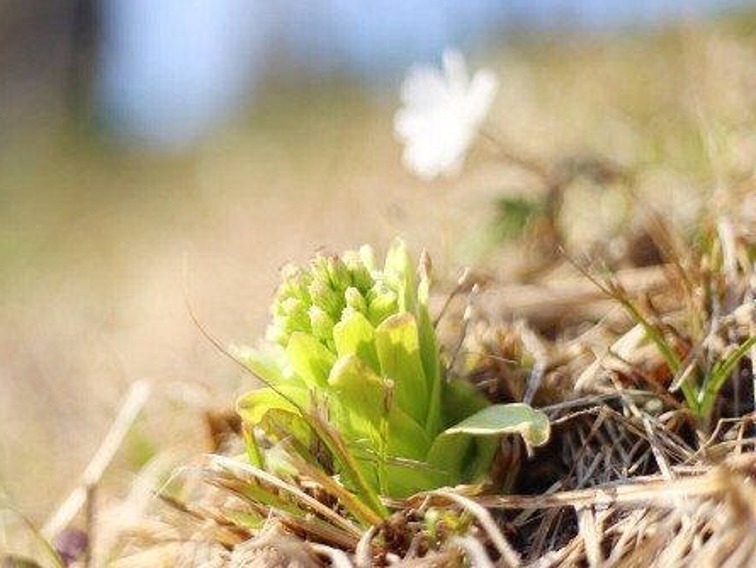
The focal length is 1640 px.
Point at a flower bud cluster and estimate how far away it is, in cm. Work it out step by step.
Location: (330, 296)
Endpoints: (269, 325), (384, 278)
Span in pixels = sqrt((384 - 269)^2 + (325 - 278)^2) = 124 px
Actual span ≈ 2.9 cm
Depth = focal length * actual span / span in pixels = 1640 * 2.9 / 124 = 38.4 cm
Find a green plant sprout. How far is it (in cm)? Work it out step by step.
Location: (372, 381)
Endpoints: (274, 303), (485, 477)
Span in pixels = sqrt((485 - 274)^2 + (477 - 303)^2) = 273 px
Actual span ≈ 6.3 cm
Depth = focal length * actual span / span in pixels = 1640 * 6.3 / 273 = 37.8 cm
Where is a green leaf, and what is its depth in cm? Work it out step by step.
Location: (403, 364)
Endpoints: (391, 317), (420, 426)
Span in pixels = sqrt((420 - 391)^2 + (426 - 317)^2) = 113 px
Actual span ≈ 2.6 cm
Depth = focal length * actual span / span in pixels = 1640 * 2.6 / 113 = 37.7 cm
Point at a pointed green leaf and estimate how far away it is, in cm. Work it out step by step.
Location: (507, 424)
Endpoints: (444, 432), (551, 427)
Span in pixels = sqrt((551 - 444)^2 + (432 - 427)^2) = 107 px
Actual span ≈ 2.4 cm
Depth = focal length * actual span / span in pixels = 1640 * 2.4 / 107 = 36.8 cm
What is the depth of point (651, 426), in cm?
38.7
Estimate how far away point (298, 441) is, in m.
0.386
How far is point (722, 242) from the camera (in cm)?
43.5
